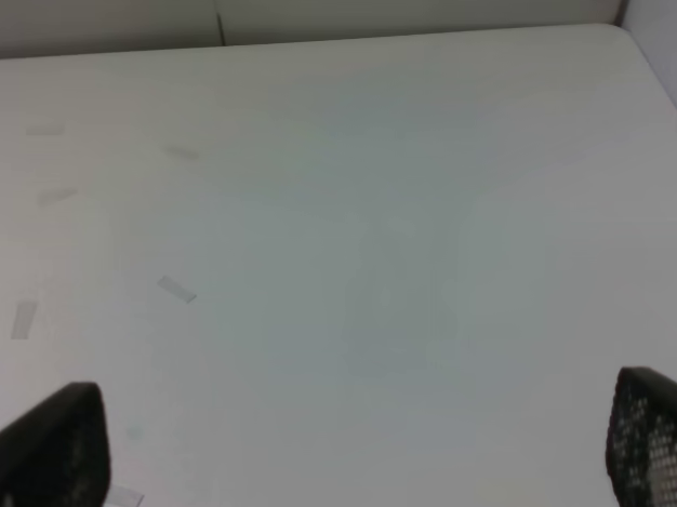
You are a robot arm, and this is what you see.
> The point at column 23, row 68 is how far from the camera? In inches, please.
25.9 inches
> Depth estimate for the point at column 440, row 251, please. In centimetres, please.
47.4 centimetres
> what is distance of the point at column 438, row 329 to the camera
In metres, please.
0.431 metres
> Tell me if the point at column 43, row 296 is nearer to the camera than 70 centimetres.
yes
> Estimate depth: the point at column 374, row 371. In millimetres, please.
413 millimetres
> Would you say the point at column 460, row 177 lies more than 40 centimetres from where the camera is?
yes
